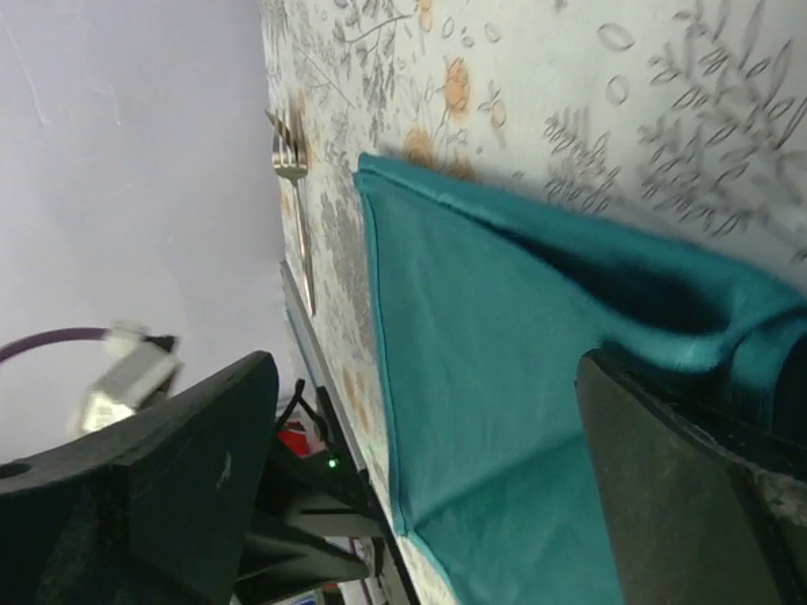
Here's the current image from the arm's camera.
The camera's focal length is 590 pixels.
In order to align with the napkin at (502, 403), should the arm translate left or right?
right

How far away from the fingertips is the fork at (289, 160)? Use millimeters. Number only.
367

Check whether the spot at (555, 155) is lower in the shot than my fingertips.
no

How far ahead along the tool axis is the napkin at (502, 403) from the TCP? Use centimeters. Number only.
2.3

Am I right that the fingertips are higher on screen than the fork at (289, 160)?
no

